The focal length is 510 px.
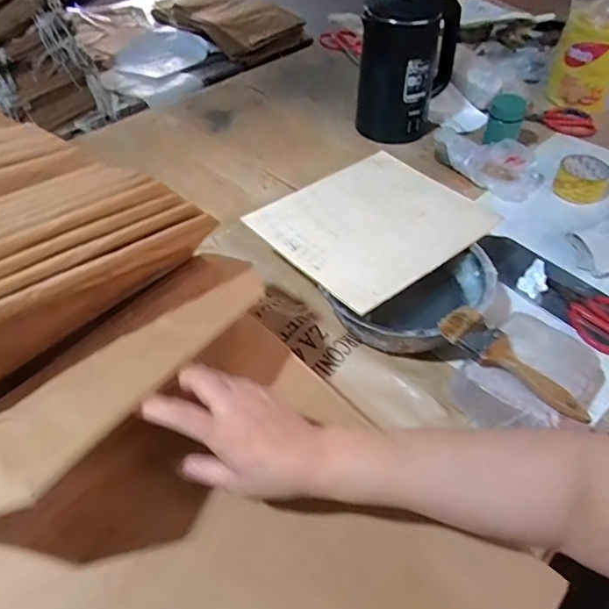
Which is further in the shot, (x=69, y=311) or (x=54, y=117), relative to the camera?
(x=54, y=117)

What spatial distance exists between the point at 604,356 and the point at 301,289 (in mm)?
409

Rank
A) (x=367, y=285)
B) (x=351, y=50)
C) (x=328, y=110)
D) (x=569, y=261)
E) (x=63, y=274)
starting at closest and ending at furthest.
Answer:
1. (x=63, y=274)
2. (x=367, y=285)
3. (x=569, y=261)
4. (x=328, y=110)
5. (x=351, y=50)

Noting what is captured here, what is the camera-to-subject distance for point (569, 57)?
1.089 metres

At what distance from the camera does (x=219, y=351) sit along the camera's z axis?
549 millimetres

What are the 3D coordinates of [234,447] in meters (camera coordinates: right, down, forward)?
(-0.051, 0.106, 0.374)

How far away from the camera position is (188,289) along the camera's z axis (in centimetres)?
49.6

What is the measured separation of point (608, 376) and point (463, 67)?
0.775 m

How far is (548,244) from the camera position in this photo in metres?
0.781

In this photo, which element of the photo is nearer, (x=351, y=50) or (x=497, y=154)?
(x=497, y=154)

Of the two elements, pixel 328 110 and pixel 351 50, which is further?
pixel 351 50

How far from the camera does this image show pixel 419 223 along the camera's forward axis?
0.697 m

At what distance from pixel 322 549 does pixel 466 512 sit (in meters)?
0.138

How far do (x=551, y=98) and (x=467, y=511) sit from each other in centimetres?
115.2

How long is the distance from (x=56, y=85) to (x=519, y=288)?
2.146 meters

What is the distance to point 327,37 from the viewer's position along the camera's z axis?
1477 mm

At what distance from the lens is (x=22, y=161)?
575mm

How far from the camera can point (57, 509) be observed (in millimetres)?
385

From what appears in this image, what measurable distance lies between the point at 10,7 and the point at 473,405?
2224mm

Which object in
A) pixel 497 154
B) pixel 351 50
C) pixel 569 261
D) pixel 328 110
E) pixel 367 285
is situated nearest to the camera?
pixel 367 285

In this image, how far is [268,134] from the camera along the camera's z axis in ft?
3.540

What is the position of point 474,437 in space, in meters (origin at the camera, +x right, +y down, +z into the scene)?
(0.126, 0.099, 0.366)

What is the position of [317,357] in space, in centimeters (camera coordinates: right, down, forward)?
(1.7, 6.7, 63.6)
